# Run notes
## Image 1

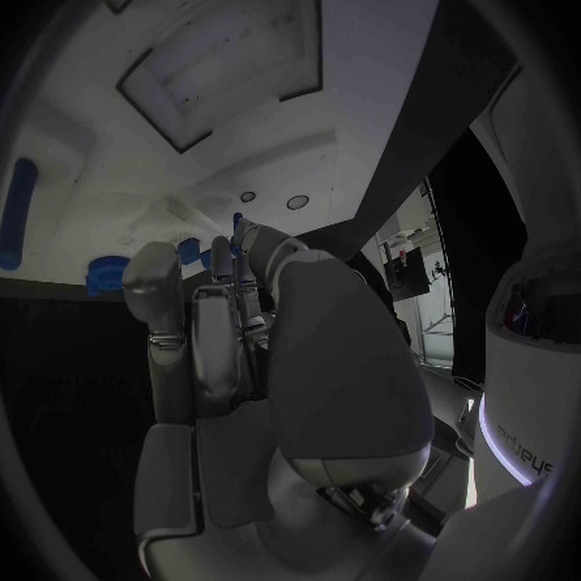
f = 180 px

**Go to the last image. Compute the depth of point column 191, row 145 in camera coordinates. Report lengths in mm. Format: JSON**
{"answer_mm": 60}

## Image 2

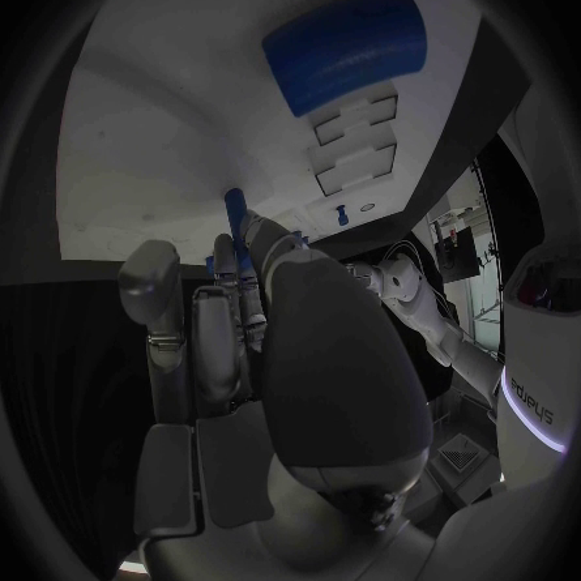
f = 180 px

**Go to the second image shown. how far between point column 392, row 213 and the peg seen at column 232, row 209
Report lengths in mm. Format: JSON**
{"answer_mm": 312}

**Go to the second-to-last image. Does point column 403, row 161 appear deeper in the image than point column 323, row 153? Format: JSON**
{"answer": true}

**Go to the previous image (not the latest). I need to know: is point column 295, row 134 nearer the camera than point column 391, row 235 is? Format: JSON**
{"answer": true}

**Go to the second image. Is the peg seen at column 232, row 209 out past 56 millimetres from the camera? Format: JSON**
{"answer": true}

